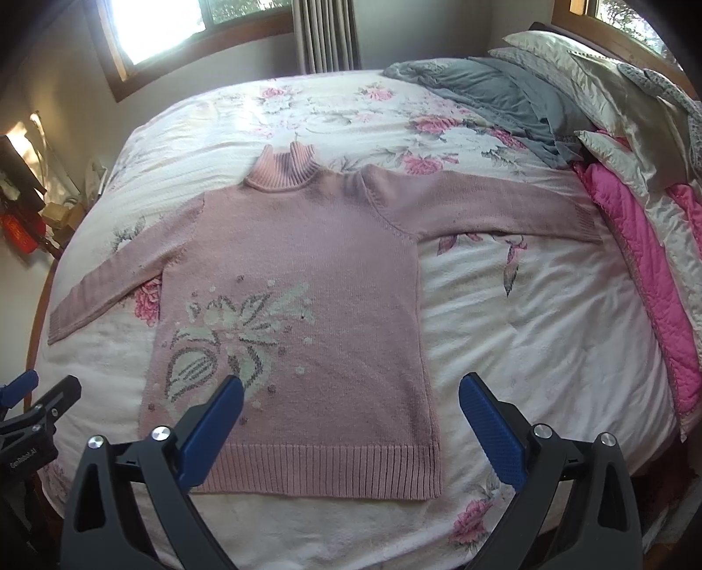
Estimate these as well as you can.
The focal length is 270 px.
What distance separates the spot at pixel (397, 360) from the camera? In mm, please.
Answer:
345 mm
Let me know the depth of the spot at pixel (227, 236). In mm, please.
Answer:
439 mm
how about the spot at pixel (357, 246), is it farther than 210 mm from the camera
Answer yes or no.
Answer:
yes
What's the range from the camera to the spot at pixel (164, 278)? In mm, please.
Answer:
388 mm
